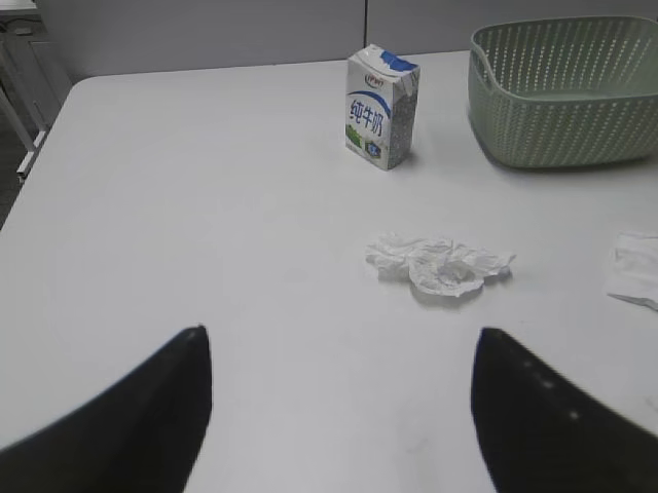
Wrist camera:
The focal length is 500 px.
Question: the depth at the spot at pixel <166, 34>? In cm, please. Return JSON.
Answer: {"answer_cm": 64.3}

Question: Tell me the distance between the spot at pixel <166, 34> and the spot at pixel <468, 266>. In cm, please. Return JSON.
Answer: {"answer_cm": 48.0}

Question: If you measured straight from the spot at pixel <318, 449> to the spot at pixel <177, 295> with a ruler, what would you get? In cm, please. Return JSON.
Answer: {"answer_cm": 17.7}

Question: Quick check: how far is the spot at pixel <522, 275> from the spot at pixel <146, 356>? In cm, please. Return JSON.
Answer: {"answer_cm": 31.6}

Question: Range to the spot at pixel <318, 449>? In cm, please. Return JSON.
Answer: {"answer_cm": 34.1}

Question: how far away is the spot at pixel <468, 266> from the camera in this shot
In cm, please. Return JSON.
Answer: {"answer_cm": 42.4}

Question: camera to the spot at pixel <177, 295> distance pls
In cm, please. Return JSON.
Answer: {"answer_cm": 43.0}

